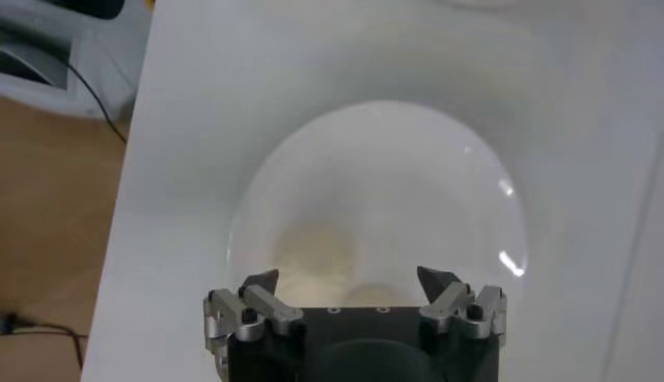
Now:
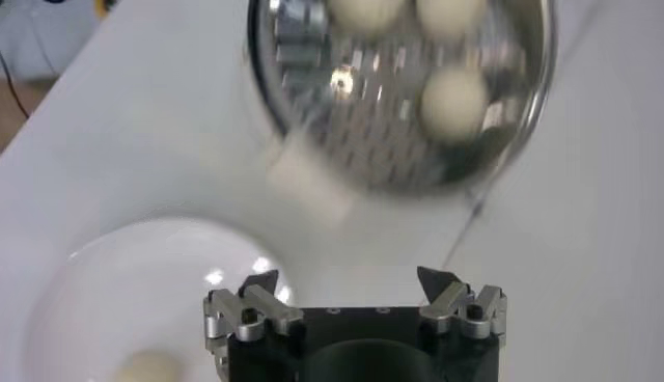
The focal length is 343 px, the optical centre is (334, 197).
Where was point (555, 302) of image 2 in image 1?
out of view
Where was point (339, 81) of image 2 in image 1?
out of view
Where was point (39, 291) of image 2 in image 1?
[226, 250]
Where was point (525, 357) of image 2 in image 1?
out of view
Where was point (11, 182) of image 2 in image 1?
[155, 132]
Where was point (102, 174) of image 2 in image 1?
[240, 93]
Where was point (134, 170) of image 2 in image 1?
[271, 76]
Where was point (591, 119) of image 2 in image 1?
out of view
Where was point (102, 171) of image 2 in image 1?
[238, 89]
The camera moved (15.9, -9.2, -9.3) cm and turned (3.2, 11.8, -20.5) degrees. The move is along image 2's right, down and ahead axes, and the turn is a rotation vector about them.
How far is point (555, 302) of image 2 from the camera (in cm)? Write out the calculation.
In image 1: out of view, so can't triangulate
Estimated depth ≈ 69.0 cm
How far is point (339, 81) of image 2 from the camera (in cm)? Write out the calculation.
In image 1: out of view, so can't triangulate
Estimated depth ≈ 33.8 cm
